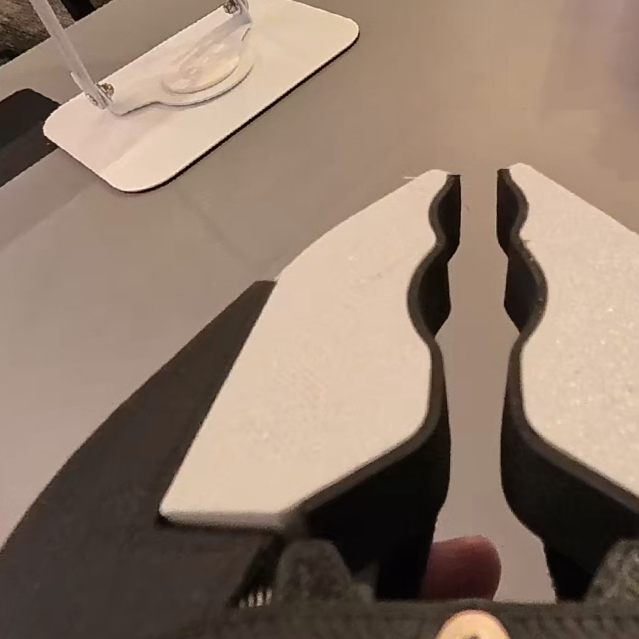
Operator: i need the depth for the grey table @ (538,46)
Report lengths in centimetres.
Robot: about 40.4 cm
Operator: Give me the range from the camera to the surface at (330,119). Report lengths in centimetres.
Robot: about 43.5 cm
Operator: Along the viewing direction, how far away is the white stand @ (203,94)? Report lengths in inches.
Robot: about 19.2 in
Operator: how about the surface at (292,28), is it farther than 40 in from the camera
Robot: nope
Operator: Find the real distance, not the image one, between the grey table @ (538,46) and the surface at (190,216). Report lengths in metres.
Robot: about 0.268 m
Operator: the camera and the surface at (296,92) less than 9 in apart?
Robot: nope
